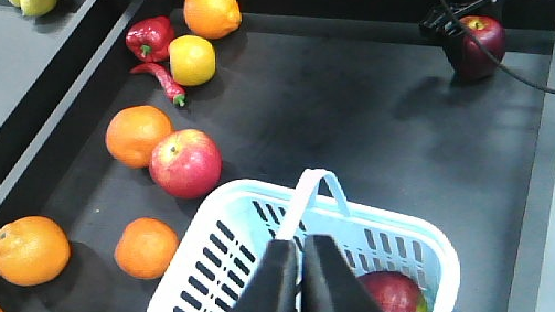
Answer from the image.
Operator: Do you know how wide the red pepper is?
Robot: roughly 8.3 centimeters
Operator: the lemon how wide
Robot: roughly 7.1 centimeters
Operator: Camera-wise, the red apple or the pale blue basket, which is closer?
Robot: the pale blue basket
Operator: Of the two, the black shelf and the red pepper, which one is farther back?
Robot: the red pepper
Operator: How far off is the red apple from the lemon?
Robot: roughly 21.4 centimeters
